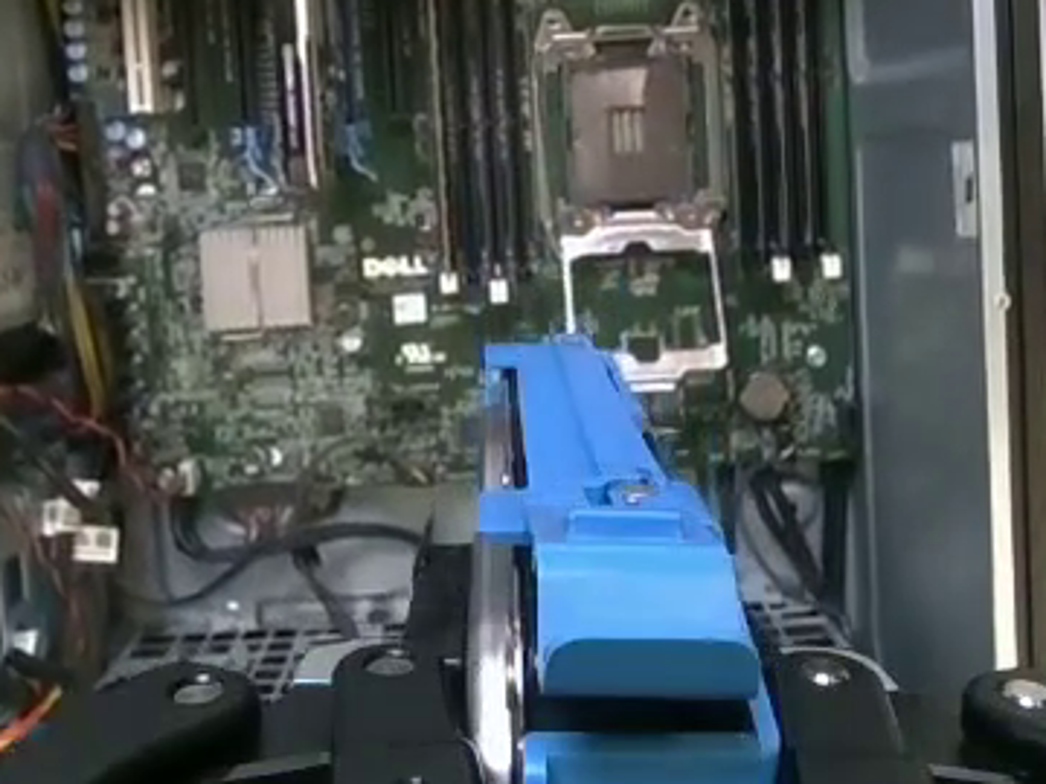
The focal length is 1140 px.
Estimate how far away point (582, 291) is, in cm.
47.8
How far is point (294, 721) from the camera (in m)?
0.103
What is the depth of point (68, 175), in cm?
44.4
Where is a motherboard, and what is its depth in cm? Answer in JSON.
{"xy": [451, 68], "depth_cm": 47.0}
